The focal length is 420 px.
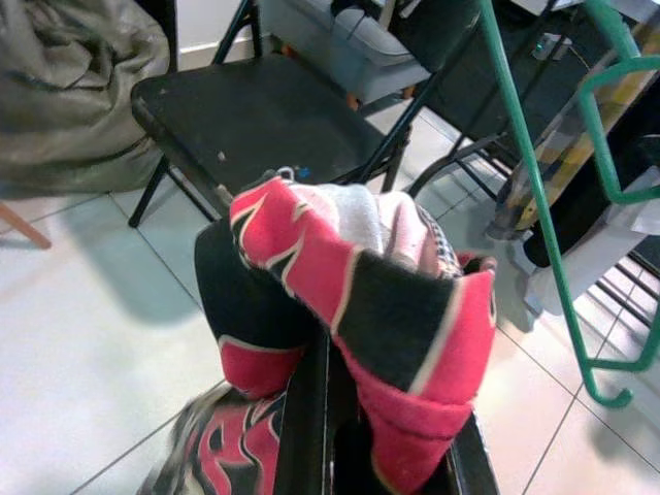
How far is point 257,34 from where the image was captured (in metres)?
1.03

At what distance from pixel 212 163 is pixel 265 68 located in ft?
1.33

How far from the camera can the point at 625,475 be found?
0.92 m

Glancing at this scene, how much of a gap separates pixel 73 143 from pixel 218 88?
1.134 feet

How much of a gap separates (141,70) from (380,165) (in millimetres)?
599

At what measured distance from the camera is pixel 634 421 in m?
1.04

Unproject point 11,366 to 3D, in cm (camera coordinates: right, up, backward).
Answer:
(-57.8, -21.8, -74.7)

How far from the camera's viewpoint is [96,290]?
0.87 m

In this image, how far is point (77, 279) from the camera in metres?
0.87

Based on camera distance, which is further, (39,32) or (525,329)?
(525,329)

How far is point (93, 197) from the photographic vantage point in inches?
39.77

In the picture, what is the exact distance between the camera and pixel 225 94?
902 millimetres

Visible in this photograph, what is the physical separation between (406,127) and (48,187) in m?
0.83

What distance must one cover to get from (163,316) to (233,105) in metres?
0.47

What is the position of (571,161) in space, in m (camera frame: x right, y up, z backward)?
(0.544, 0.192, -0.947)

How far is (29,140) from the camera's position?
2.892 feet

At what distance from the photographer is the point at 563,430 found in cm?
94.5

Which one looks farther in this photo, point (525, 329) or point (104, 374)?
point (525, 329)

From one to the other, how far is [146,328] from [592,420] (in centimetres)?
104.5

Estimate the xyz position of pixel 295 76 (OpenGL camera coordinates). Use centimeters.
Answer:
(-9.5, 42.5, -104.8)
